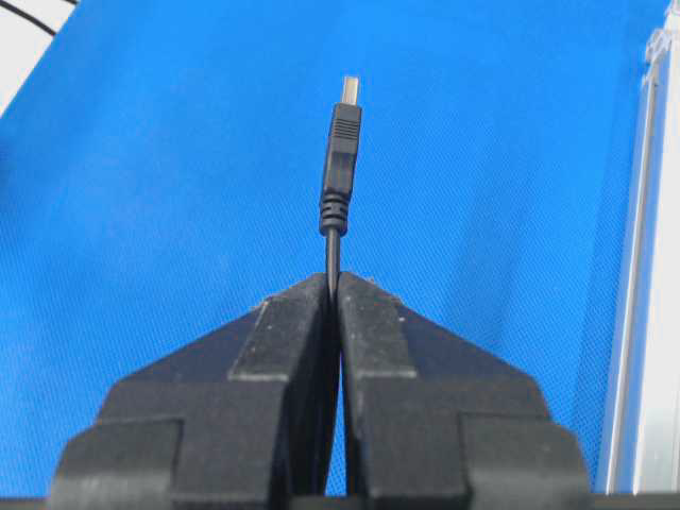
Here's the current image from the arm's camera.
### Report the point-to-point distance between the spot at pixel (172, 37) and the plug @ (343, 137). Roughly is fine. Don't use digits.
seventeen centimetres

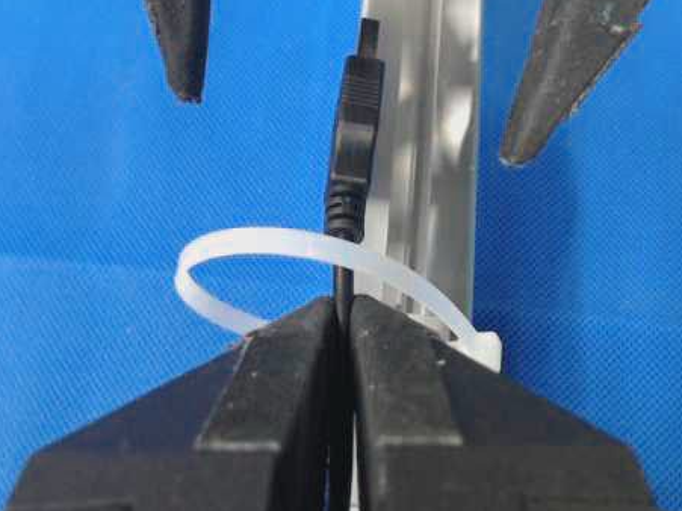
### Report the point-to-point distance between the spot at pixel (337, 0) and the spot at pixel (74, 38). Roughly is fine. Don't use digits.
seven centimetres

